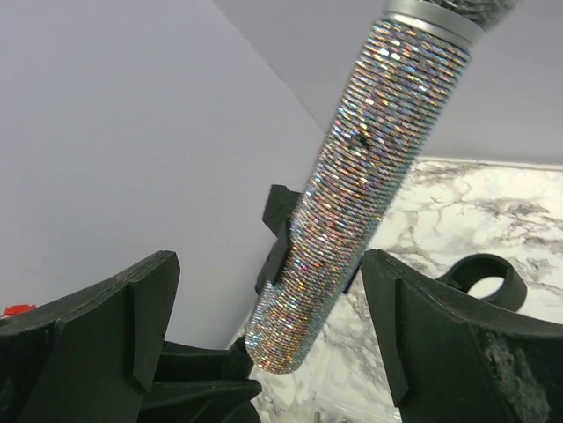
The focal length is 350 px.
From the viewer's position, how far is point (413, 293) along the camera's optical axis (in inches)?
3.66

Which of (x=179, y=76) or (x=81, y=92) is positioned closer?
(x=81, y=92)

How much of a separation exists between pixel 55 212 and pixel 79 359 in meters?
0.584

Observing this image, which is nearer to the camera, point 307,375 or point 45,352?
point 45,352

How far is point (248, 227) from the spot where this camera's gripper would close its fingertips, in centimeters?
63.5

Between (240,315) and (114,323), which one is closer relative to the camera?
(114,323)

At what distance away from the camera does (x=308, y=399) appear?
0.567m

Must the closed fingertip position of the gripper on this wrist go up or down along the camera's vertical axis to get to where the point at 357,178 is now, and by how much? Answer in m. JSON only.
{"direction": "up", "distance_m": 0.034}

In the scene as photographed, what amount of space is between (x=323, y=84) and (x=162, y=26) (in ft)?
1.036

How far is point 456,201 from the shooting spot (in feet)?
1.975

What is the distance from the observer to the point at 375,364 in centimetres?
53.1

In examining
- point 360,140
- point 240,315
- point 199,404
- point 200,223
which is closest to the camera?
point 360,140

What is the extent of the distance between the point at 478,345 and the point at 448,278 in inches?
9.92

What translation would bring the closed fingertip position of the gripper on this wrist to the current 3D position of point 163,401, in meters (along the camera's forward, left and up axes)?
(0.104, 0.083, -0.119)

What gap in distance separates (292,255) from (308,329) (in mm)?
44

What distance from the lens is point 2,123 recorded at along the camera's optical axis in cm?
50.1

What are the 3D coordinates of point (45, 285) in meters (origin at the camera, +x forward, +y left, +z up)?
(0.570, 0.398, -0.119)

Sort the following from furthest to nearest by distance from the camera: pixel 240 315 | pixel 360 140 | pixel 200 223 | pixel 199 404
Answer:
pixel 240 315 > pixel 200 223 > pixel 199 404 > pixel 360 140

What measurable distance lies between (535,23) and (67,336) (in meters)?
0.507

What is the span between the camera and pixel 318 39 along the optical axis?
0.593 m

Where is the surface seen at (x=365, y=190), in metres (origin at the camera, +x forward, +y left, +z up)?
(0.144, -0.034, 0.009)

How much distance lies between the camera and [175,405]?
262mm

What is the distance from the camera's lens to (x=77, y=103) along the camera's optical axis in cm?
55.2

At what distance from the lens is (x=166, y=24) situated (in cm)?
60.7

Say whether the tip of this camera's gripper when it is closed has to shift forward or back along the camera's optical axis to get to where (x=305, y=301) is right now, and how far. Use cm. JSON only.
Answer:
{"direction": "forward", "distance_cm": 2.5}

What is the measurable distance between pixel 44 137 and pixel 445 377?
0.634 m

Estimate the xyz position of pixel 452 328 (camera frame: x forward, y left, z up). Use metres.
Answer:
(0.072, -0.035, -0.024)
